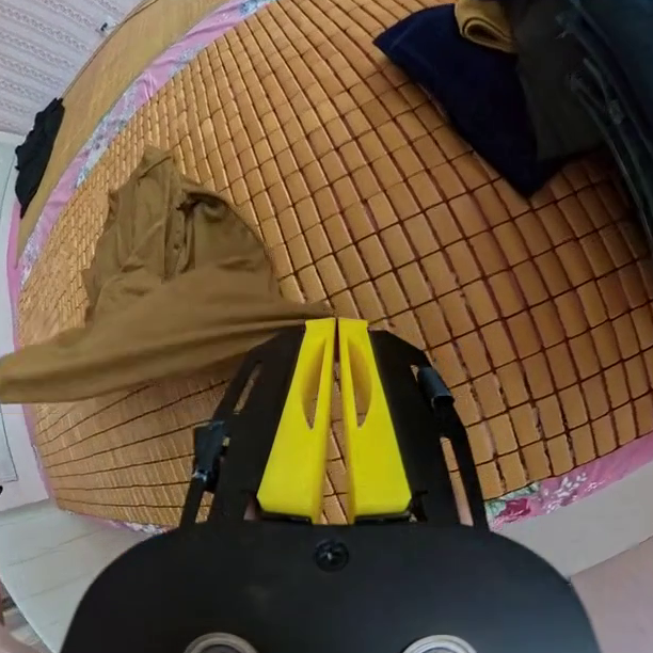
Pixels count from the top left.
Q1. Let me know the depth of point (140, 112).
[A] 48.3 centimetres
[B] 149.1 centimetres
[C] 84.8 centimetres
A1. [A]

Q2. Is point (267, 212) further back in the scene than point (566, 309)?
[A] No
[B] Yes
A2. [B]

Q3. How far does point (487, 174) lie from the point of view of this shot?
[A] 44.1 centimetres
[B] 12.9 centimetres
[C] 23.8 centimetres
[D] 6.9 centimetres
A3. [C]

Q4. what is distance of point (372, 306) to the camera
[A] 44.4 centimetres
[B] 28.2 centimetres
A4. [B]

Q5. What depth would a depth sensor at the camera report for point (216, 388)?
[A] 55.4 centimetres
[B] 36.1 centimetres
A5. [B]

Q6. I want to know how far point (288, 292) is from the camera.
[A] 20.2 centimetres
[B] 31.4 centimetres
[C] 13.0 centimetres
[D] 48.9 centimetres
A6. [B]

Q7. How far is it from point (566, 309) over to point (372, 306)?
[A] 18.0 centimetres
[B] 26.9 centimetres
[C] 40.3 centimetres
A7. [A]

